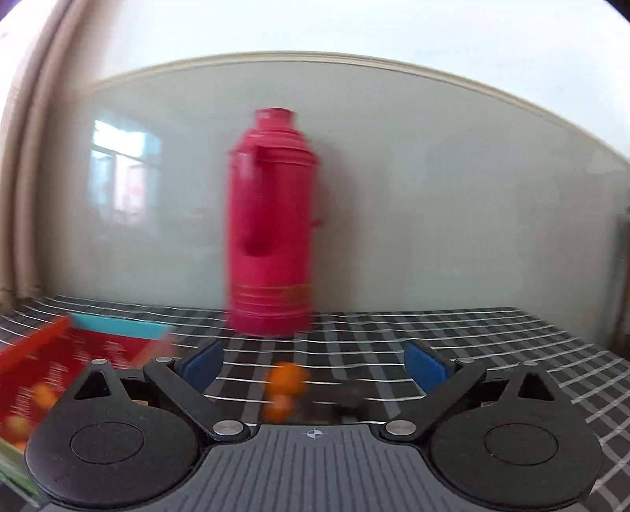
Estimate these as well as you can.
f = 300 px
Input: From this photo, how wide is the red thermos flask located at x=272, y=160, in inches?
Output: 5.0 in
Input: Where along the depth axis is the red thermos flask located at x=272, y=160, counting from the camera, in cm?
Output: 38.5 cm
